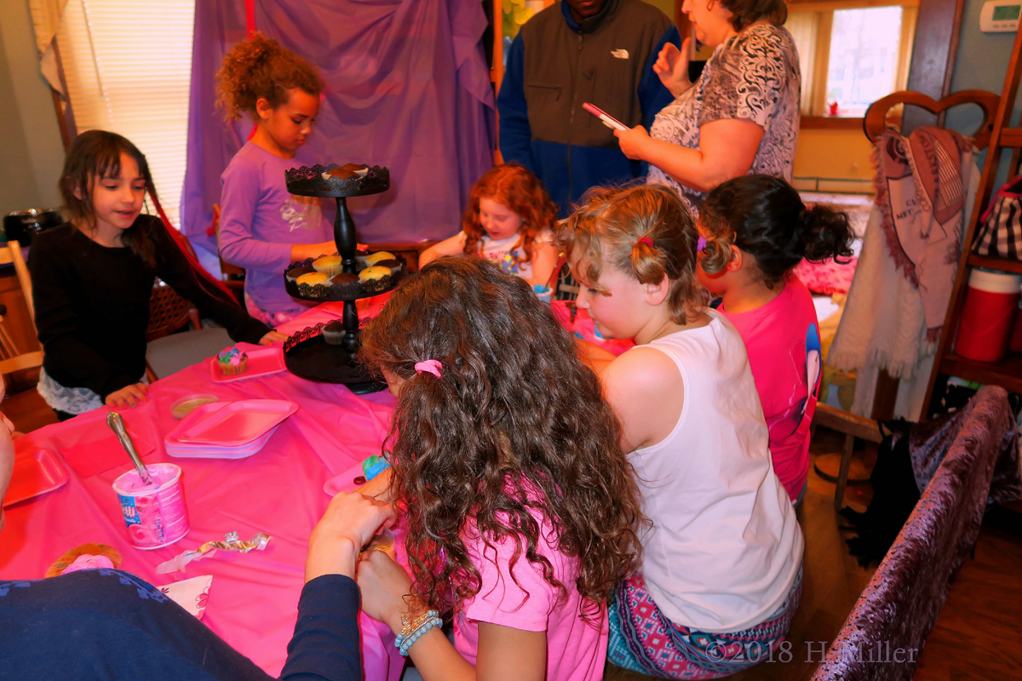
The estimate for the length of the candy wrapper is 130 millimeters.
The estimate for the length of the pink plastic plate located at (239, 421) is 177 millimeters.
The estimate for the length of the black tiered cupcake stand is 347 millimeters.
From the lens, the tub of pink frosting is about 860 millimeters away.
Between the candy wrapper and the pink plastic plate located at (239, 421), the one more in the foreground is the candy wrapper.
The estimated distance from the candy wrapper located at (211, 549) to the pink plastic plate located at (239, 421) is 284 millimeters.
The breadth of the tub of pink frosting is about 93 millimeters.
